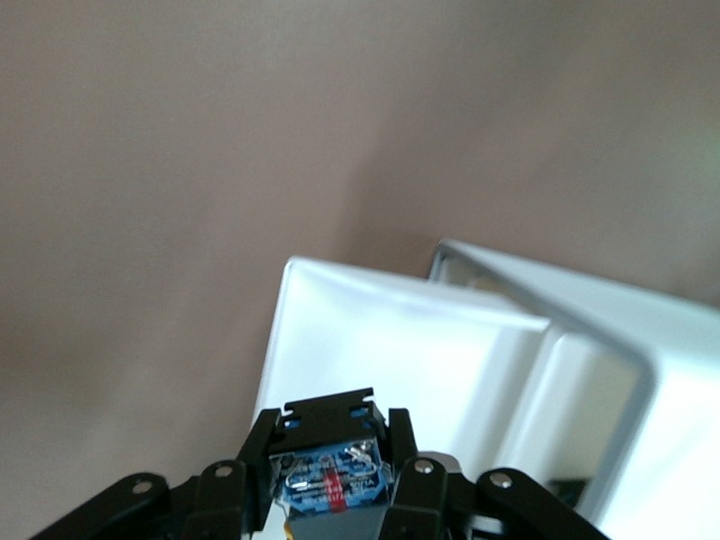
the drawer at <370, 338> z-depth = 31 cm
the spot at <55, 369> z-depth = 43 cm
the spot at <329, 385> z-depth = 32 cm
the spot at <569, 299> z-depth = 28 cm
